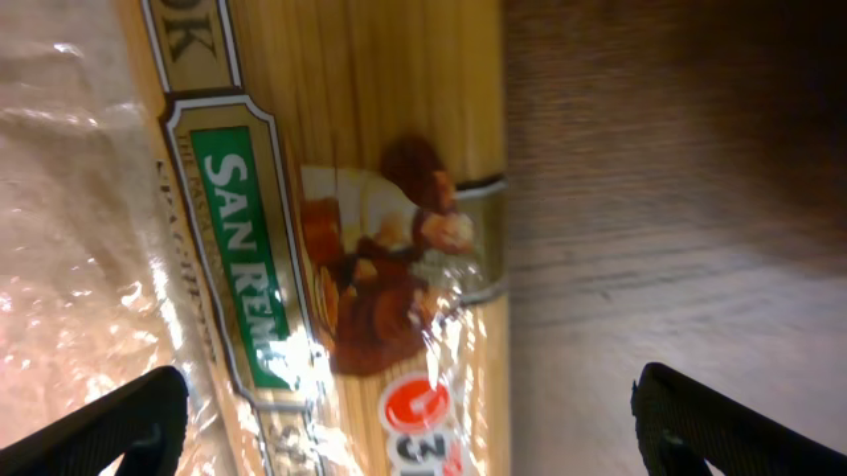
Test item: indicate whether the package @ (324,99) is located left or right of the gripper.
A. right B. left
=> B
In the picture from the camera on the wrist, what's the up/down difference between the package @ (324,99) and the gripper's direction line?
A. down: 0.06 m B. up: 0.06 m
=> B
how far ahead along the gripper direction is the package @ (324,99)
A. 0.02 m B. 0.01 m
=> A
